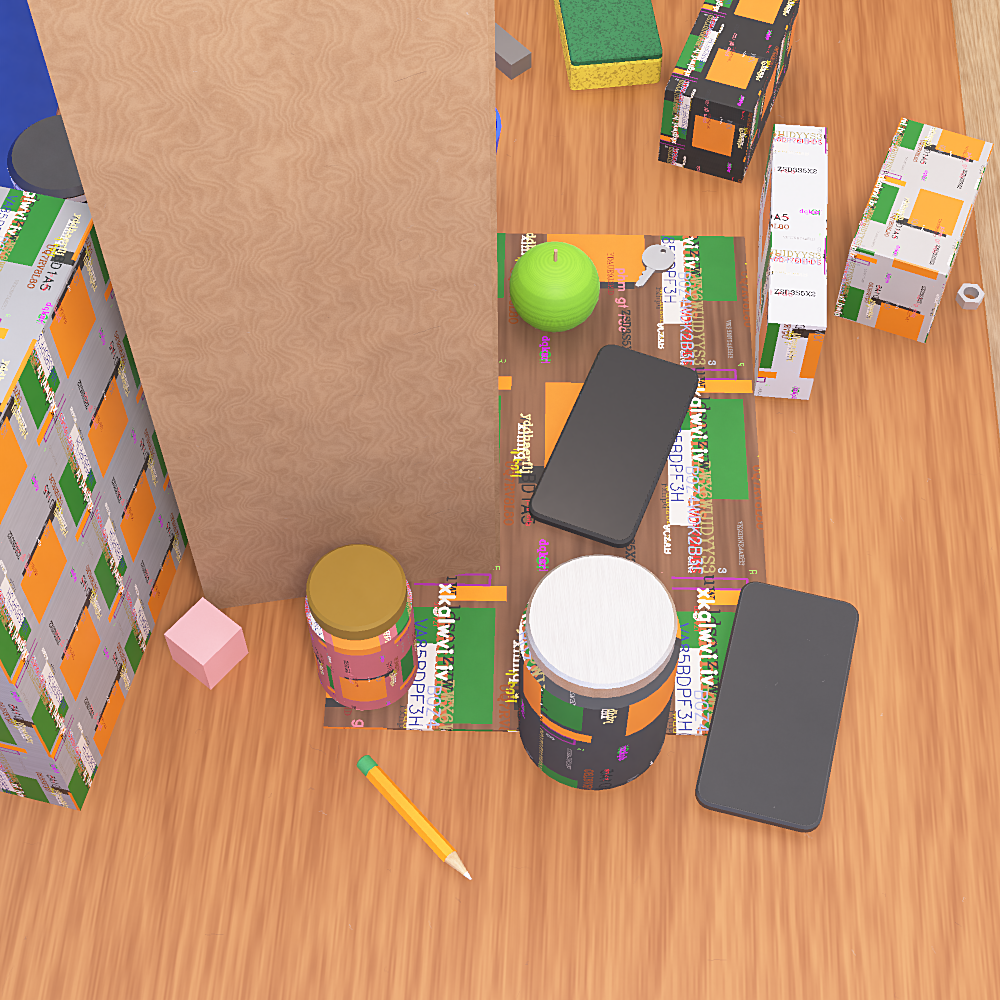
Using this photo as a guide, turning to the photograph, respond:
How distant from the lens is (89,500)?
0.967 meters

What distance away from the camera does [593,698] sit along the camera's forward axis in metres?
0.961

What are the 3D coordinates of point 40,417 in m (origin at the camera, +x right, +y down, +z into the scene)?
(-0.223, -0.040, 0.878)

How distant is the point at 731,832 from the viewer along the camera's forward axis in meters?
1.050

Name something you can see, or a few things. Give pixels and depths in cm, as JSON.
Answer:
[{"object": "block", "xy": [206, 643], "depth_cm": 108.0}, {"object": "box", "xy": [792, 263], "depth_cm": 116.5}]

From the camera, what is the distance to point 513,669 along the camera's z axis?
110.3cm

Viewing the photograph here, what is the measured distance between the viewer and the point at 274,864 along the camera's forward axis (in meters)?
1.042

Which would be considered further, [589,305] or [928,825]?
[589,305]

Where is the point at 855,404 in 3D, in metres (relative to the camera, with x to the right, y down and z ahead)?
(0.237, -0.064, 1.209)

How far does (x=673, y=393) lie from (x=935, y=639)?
235mm

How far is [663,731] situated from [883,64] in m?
0.602

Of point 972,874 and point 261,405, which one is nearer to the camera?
point 261,405

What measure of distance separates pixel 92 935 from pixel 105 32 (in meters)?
0.529

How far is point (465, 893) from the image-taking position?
1032 mm

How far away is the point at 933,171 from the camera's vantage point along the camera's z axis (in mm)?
1217

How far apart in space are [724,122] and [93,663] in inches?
22.76

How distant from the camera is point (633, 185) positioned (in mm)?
1311

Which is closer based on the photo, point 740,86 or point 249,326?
point 249,326
